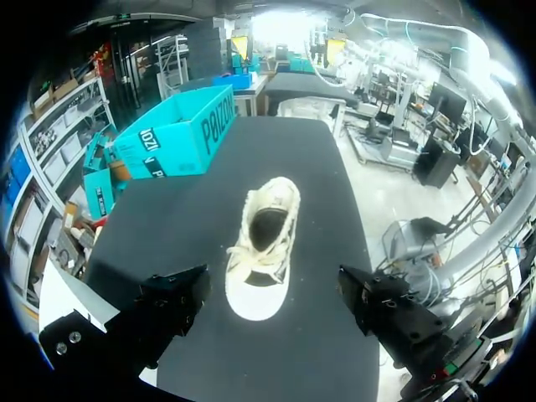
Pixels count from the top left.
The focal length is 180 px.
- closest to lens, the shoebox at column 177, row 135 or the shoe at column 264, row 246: the shoe
